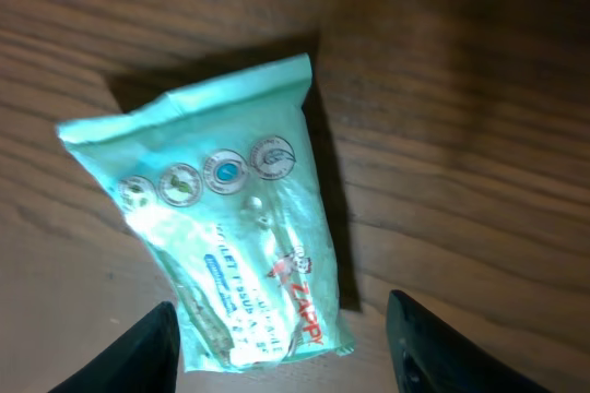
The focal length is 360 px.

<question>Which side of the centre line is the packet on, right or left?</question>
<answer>left</answer>
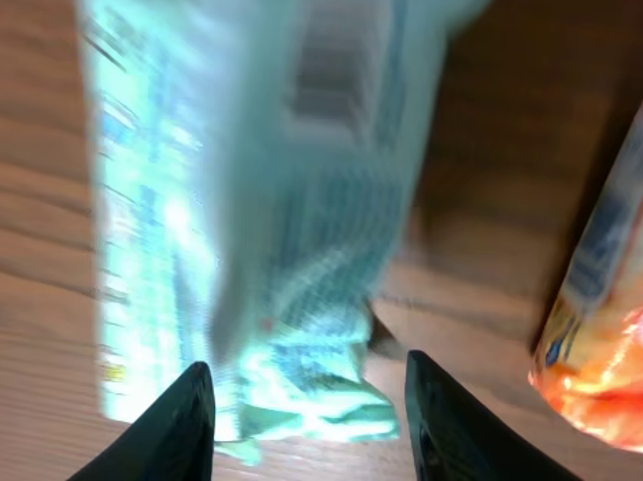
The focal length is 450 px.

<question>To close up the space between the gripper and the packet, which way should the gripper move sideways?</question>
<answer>right</answer>
